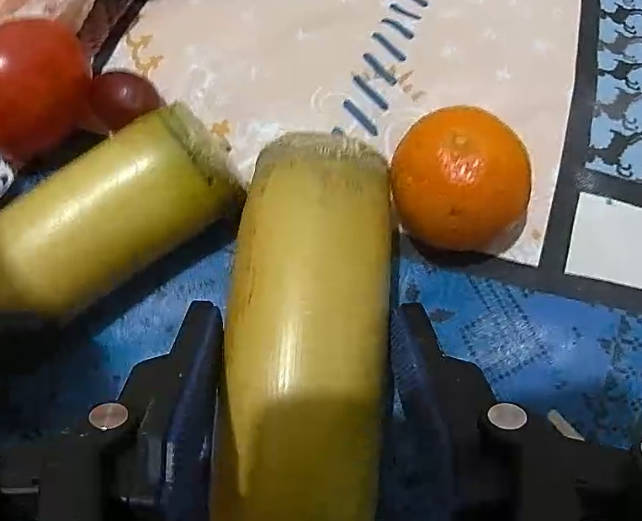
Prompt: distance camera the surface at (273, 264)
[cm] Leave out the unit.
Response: 11.0

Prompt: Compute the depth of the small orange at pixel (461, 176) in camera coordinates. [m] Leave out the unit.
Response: 0.117

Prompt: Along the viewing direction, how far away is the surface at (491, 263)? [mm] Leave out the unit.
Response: 133

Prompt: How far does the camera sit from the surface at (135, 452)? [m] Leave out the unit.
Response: 0.073

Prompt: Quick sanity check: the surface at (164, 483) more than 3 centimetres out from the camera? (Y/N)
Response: Y

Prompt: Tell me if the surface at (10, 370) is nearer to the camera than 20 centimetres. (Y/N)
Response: Y

